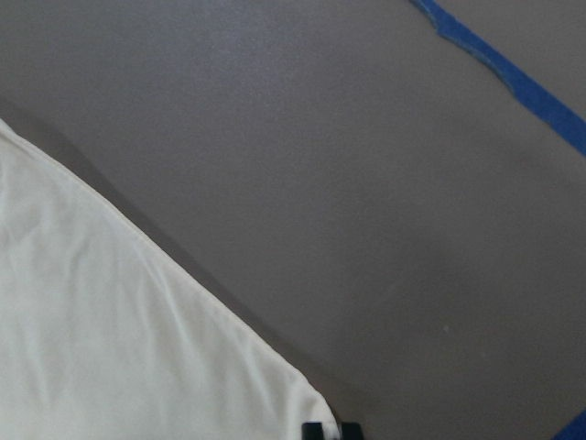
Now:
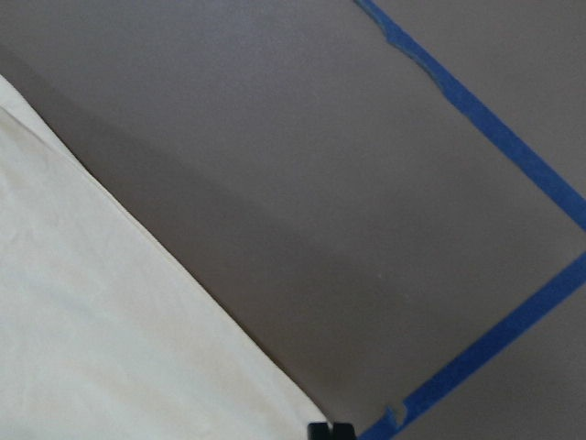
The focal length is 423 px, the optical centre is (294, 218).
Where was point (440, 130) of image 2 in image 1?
[513, 140]
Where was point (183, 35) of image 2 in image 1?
[185, 35]
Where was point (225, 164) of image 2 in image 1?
[240, 188]
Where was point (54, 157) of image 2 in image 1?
[29, 184]
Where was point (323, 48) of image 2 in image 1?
[358, 44]
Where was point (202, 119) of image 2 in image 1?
[210, 134]
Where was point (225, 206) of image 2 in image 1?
[241, 241]
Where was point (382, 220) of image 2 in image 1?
[443, 254]
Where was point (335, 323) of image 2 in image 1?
[389, 389]
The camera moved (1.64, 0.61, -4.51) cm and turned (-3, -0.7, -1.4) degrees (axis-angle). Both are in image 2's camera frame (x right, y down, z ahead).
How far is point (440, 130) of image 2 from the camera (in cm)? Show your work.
Match in image 1: (513, 140)
Lens distortion: small
Without the rotation = (513, 140) rotated by (3, 0.7, 1.4) degrees = (524, 122)
Shift in x = 524 − 440 = 84 px
Pixels from centre = 524 − 294 = 230 px
Depth = (focal length × move right − pixels from centre × move ahead) ÷ shift = (423 × 1.64 − 230 × (-4.51)) ÷ 84 = (693.72 − (-1037.3)) ÷ 84 = 1731.02 ÷ 84 = 20.6 cm
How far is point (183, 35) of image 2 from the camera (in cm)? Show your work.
Match in image 1: (185, 35)
Lens distortion: small
Without the rotation = (185, 35) rotated by (3, 0.7, 1.4) degrees = (193, 6)
Shift in y = 6 − 35 = -29 px
Pixels from centre = 6 − 218 = -212 px
Depth = (focal length × move down − pixels from centre × move ahead) ÷ shift = (423 × 0.61 − (-212) × (-4.51)) ÷ (-29) = (258.03 − 956.12) ÷ (-29) = -698.09 ÷ (-29) = 24.1 cm
